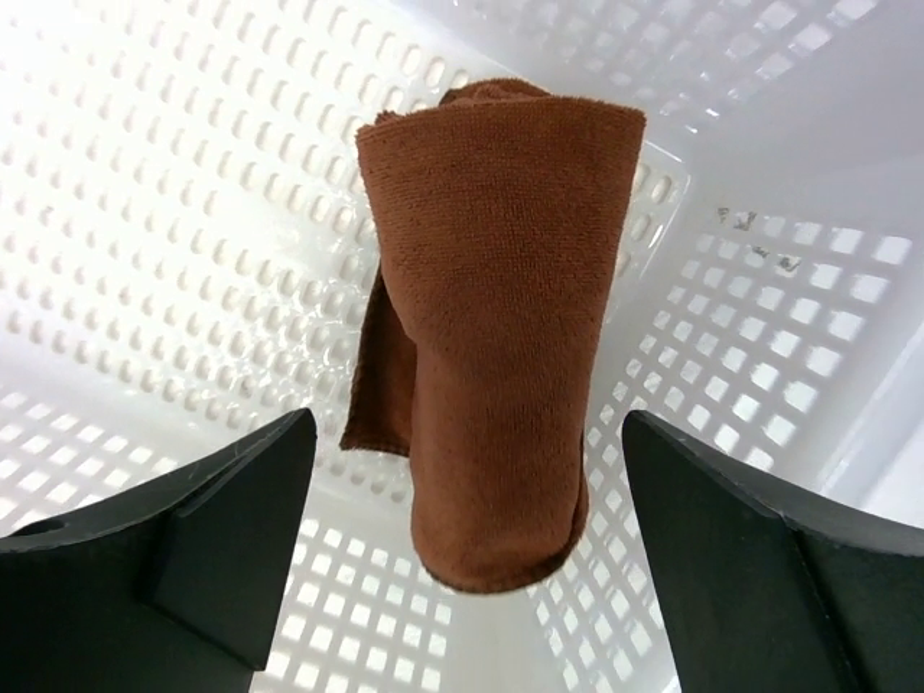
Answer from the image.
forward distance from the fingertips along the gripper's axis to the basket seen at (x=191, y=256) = 3 inches
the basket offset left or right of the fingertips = Left 4 inches
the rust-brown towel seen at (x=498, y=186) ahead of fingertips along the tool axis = 2 inches
